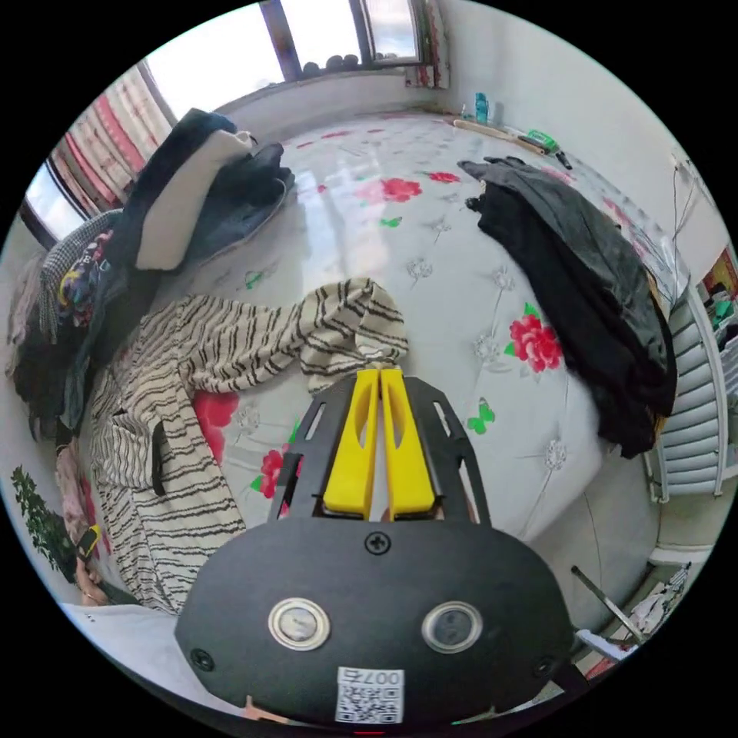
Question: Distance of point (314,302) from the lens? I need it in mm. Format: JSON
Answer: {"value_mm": 373}

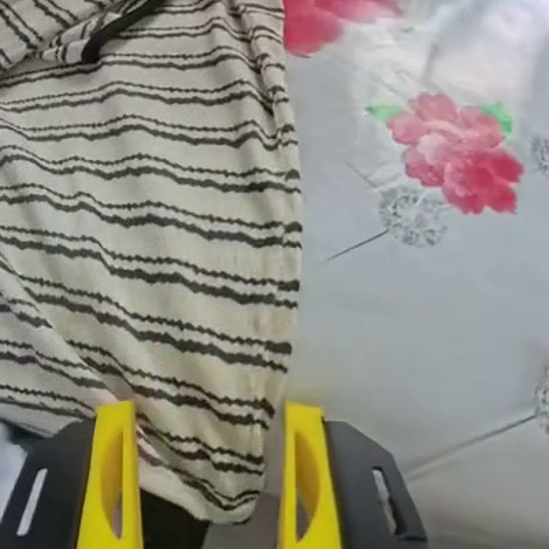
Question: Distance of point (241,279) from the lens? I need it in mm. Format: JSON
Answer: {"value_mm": 280}

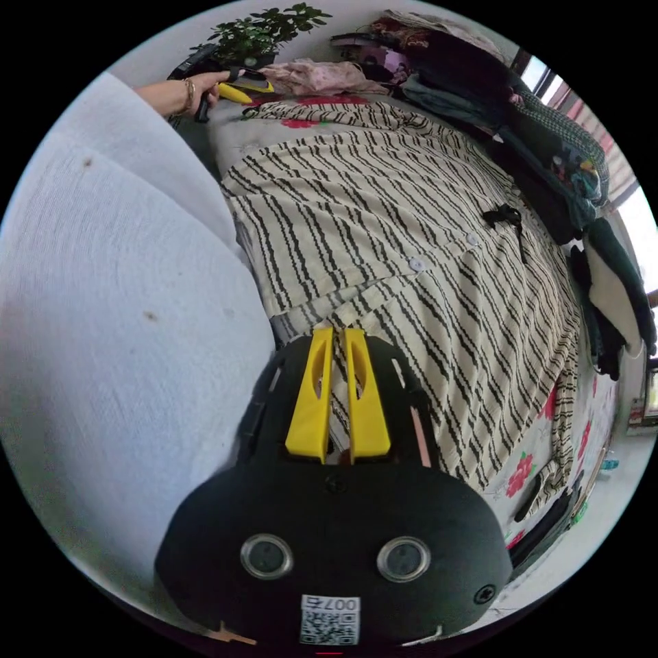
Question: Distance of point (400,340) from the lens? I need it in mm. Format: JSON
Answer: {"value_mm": 257}

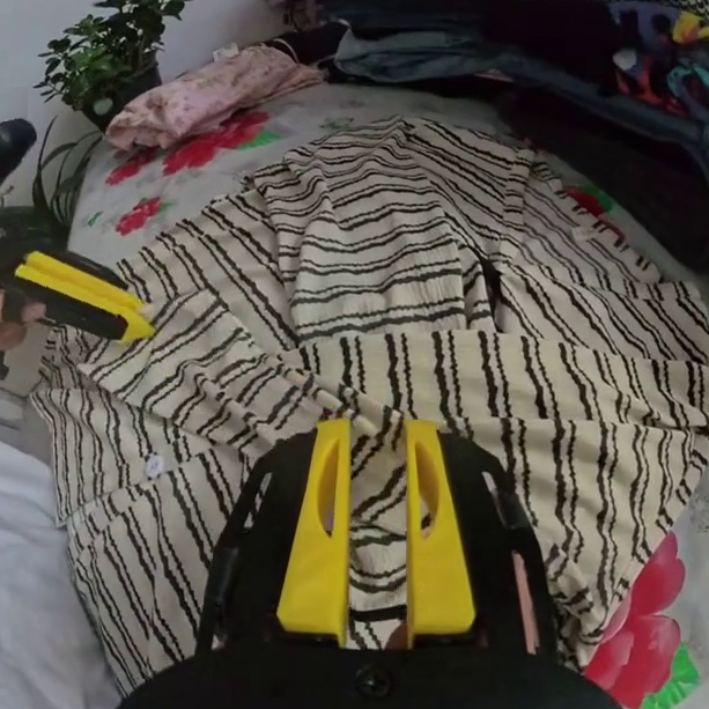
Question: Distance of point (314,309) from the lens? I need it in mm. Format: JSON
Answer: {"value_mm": 354}

